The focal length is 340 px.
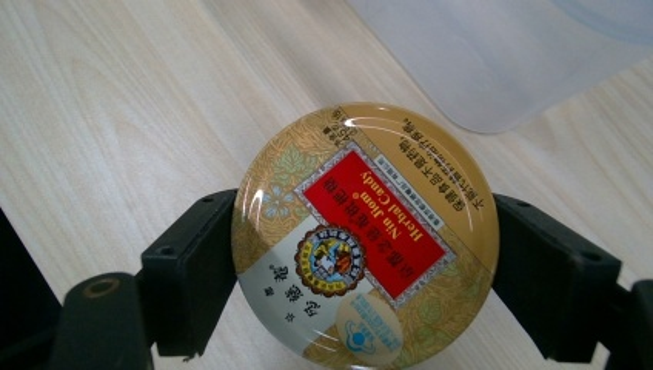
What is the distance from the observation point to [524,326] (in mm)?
79

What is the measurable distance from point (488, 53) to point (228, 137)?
5.63 inches

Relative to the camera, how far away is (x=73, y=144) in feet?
0.550

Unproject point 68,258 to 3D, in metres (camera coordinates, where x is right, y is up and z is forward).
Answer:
(-0.123, -0.035, 0.159)

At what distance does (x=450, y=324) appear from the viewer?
3.14 inches

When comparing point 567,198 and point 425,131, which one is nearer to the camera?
point 425,131

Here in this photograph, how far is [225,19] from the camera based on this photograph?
0.179m

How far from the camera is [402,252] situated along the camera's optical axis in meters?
0.080

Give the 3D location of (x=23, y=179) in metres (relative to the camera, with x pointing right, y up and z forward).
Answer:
(-0.150, 0.002, 0.165)

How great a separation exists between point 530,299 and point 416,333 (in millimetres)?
27

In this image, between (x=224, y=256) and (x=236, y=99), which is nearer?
(x=224, y=256)

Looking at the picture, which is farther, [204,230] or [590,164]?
[590,164]

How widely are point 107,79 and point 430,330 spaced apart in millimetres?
190

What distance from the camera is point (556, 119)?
0.172 metres

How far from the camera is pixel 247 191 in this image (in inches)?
3.30

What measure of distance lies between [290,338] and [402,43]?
155 millimetres

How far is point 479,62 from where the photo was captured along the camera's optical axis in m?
0.175

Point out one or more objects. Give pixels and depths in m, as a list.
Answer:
- pale wooden worktop (116, 116): 0.170 m
- round gold candy tin (365, 232): 0.081 m
